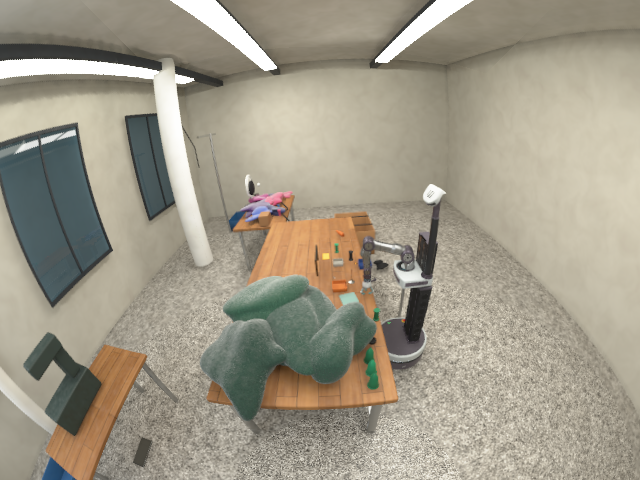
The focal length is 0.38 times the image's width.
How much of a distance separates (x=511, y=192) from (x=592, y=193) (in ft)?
5.676

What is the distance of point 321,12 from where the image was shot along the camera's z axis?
2121 mm

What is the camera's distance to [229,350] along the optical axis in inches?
51.45

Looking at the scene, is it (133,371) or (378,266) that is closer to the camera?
(133,371)

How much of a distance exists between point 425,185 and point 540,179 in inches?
135.01

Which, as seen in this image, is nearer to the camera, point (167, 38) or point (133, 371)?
point (133, 371)

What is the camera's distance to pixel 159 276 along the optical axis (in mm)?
3810

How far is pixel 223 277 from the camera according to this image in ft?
12.100

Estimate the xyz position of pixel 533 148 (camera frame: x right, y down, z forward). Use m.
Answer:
(3.226, -1.383, 2.545)

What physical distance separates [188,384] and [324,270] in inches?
72.94

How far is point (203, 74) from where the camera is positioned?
3.720 m

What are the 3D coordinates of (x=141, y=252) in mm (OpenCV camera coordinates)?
(-3138, 220, 3538)

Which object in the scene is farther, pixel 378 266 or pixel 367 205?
pixel 367 205

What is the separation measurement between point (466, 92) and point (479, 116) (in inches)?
28.69

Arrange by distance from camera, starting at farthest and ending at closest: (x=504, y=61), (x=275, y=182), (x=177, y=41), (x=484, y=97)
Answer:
(x=275, y=182)
(x=484, y=97)
(x=504, y=61)
(x=177, y=41)

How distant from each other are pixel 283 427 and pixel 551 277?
3.887 m

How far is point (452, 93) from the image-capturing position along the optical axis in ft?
14.918

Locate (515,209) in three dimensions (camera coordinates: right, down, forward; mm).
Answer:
(3319, -518, 3239)

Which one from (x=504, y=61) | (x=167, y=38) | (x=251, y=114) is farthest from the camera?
(x=251, y=114)

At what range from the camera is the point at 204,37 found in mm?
2265

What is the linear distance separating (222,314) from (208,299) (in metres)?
0.450

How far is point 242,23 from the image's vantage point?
2.140 m

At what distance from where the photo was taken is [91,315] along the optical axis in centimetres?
222.6
